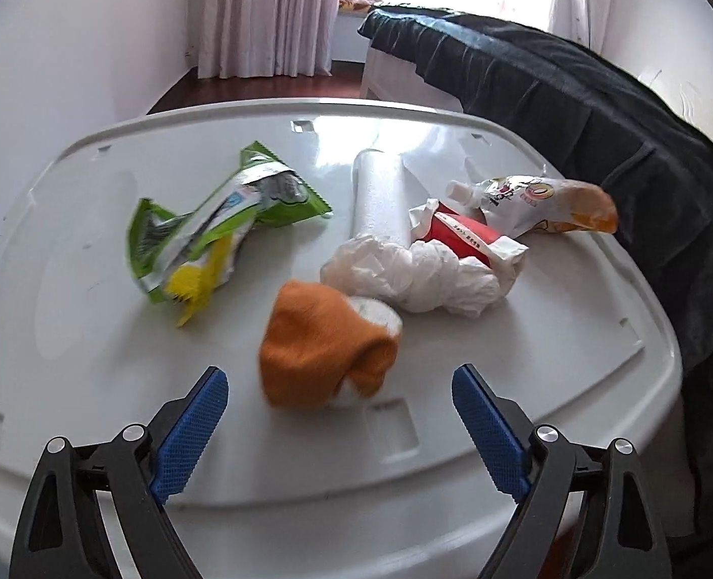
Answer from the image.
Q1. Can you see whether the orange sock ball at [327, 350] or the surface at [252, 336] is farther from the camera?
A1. surface at [252, 336]

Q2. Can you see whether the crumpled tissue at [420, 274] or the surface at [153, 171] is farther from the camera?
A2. surface at [153, 171]

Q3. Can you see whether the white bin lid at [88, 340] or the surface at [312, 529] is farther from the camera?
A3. white bin lid at [88, 340]

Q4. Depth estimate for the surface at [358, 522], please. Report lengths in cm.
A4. 9.7

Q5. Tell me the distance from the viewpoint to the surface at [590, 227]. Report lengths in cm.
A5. 21.4

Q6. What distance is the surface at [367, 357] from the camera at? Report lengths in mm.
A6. 101

